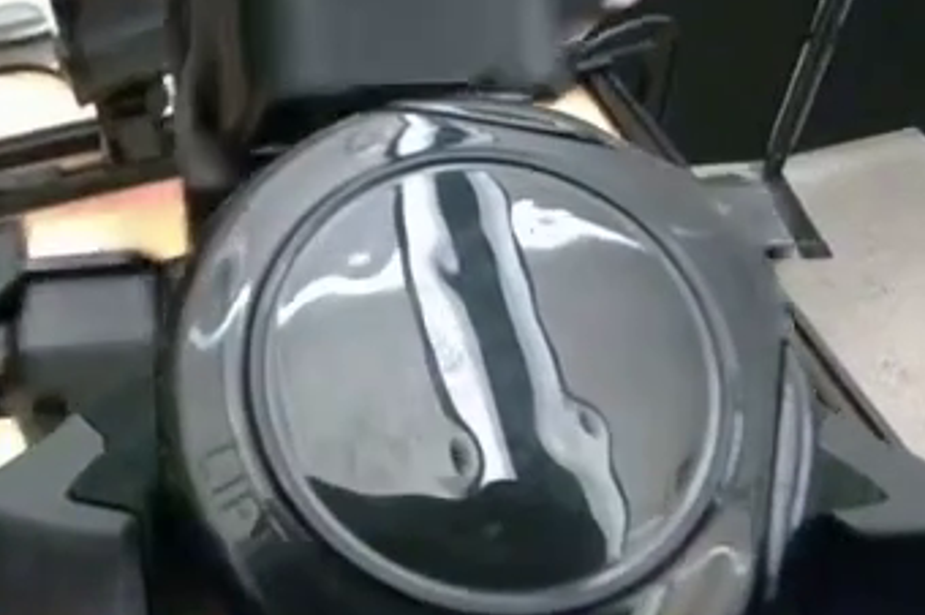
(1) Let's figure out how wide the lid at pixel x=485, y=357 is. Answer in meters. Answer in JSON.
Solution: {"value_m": 0.032}
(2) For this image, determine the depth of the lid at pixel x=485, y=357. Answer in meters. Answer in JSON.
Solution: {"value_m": 0.061}
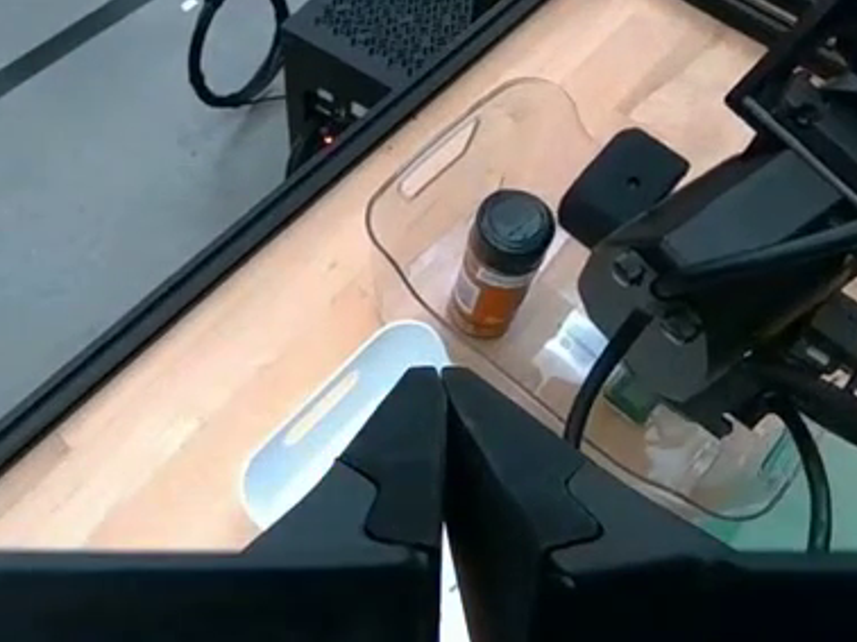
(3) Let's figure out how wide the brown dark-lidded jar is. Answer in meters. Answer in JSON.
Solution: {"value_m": 0.041}
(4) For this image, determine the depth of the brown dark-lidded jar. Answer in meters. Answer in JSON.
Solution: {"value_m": 0.406}
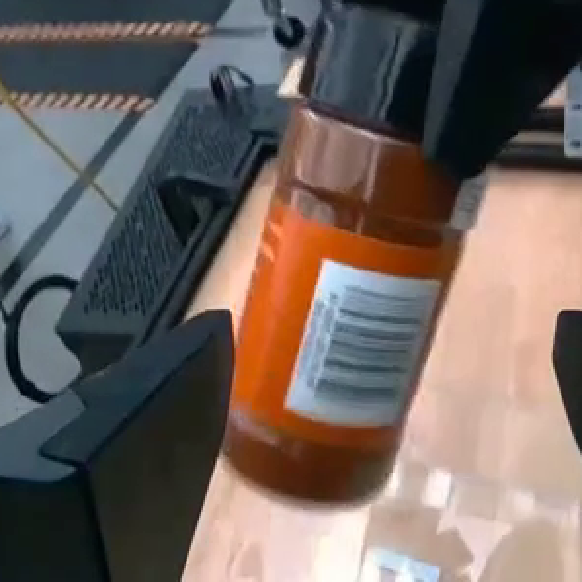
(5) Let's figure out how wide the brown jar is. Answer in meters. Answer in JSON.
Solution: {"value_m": 0.039}
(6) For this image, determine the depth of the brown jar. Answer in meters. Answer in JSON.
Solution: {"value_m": 0.120}
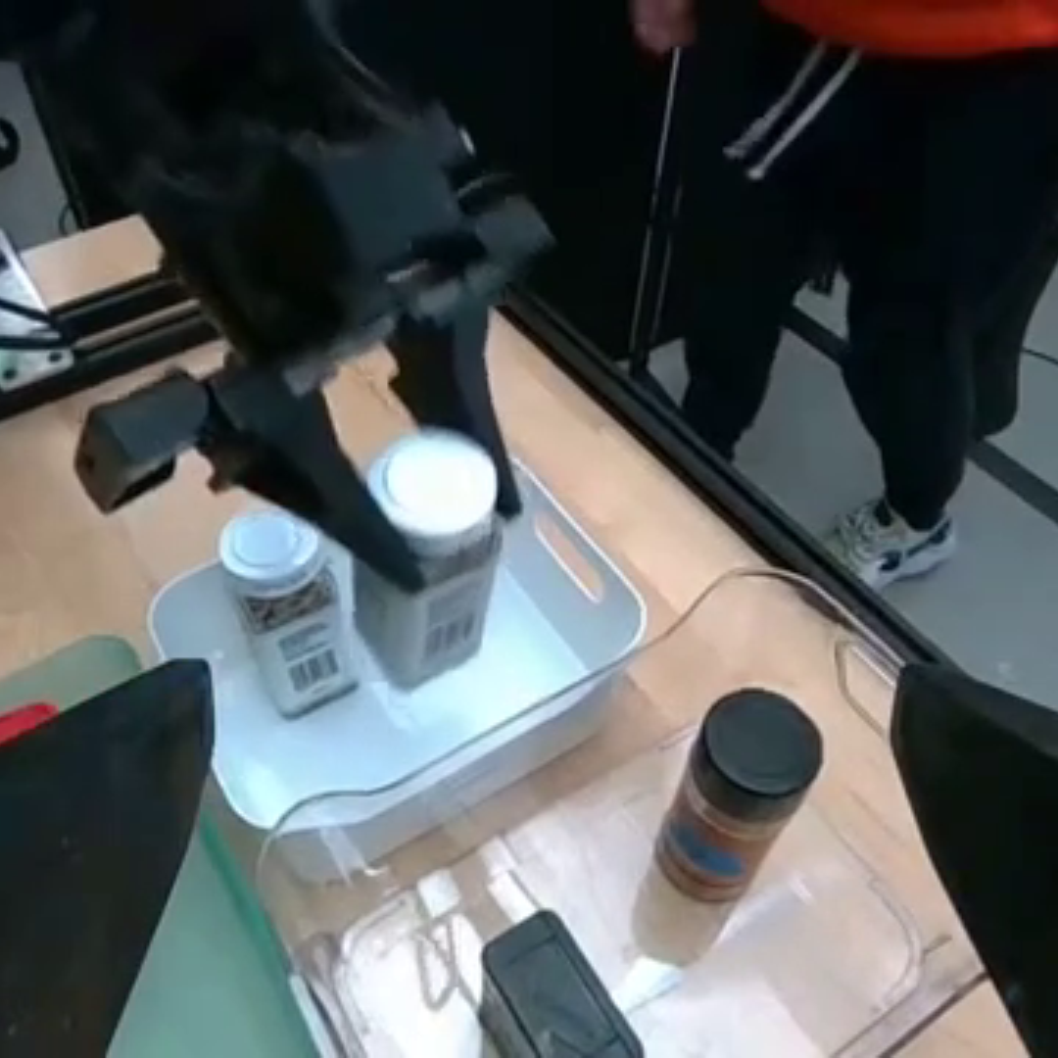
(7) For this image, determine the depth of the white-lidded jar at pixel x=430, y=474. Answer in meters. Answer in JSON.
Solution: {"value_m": 0.325}
